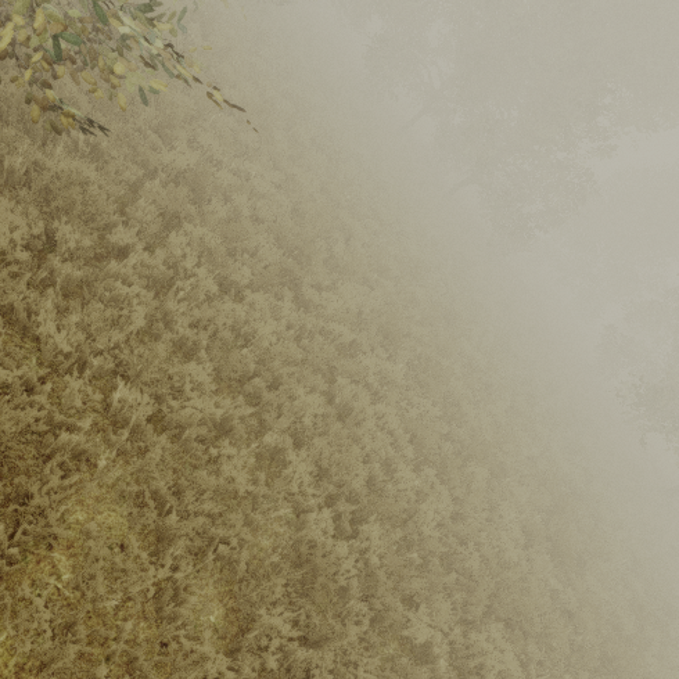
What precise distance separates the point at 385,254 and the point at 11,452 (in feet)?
34.4

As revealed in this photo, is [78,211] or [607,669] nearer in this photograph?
[78,211]

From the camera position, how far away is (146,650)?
11.2 ft

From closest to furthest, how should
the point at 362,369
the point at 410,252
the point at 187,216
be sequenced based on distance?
the point at 187,216 < the point at 362,369 < the point at 410,252

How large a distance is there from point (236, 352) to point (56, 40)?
11.1 ft

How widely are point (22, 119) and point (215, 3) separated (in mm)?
13342

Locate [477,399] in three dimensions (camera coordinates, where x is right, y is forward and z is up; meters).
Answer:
(3.73, 12.10, -1.67)

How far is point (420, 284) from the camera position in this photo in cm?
1446

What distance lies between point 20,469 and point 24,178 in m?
3.67

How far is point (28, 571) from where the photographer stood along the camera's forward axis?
126 inches

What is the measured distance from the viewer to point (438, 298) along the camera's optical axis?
557 inches

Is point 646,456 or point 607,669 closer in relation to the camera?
point 607,669

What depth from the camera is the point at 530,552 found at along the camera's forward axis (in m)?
8.60

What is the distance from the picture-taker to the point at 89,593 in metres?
3.16

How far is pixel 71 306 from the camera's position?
4.60 metres

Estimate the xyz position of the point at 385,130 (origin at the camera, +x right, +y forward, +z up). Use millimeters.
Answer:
(2523, 25736, 11419)

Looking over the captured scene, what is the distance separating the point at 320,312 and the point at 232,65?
9.02 metres

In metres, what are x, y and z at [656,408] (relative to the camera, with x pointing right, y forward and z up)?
(13.29, 18.98, -2.95)

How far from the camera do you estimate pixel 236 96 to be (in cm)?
1137

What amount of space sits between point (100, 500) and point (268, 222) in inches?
262

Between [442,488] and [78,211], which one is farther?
[442,488]

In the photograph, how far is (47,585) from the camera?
123 inches

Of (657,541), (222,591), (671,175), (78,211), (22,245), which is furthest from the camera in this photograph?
(671,175)
